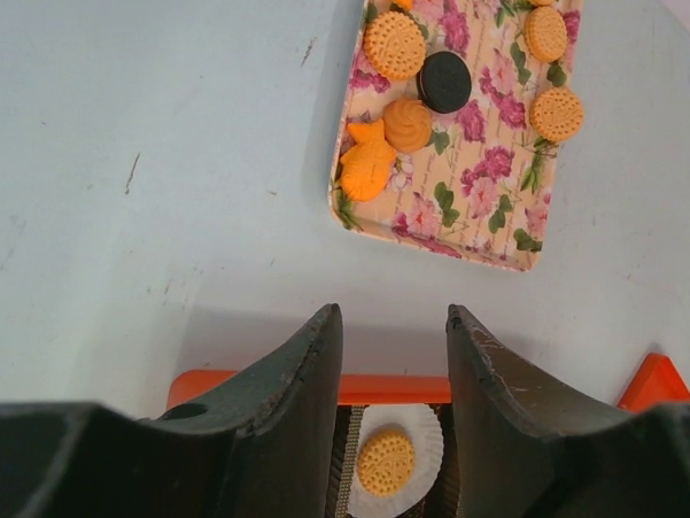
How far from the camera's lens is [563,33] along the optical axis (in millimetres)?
430

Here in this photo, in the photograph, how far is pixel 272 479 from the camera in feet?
0.22

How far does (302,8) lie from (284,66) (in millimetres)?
43

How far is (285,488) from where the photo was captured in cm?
7.4

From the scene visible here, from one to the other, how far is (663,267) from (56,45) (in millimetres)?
607

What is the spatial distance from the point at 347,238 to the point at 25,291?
0.631ft

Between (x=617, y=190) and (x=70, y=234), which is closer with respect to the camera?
(x=70, y=234)

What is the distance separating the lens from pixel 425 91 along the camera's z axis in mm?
367

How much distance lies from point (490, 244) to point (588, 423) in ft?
1.22

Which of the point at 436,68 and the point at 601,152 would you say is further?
the point at 601,152

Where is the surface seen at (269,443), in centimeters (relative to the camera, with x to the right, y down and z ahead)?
(-1.0, 2.4, 6.5)

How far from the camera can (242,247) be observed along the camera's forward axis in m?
0.33

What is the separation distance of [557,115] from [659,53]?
22.0cm

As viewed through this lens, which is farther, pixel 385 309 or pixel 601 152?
pixel 601 152

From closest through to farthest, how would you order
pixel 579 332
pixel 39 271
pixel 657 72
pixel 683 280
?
pixel 39 271 < pixel 579 332 < pixel 657 72 < pixel 683 280

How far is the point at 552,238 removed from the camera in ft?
1.50

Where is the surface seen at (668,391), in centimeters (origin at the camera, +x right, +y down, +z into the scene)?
(38.7, 15.8, 54.9)

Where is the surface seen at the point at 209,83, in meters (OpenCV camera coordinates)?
(-0.083, -0.109, 0.314)

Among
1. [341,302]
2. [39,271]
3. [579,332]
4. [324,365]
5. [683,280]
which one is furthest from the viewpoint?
[683,280]

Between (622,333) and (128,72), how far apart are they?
52.1cm

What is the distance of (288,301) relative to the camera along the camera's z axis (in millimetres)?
345

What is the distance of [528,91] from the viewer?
16.89 inches

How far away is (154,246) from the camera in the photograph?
30.7cm
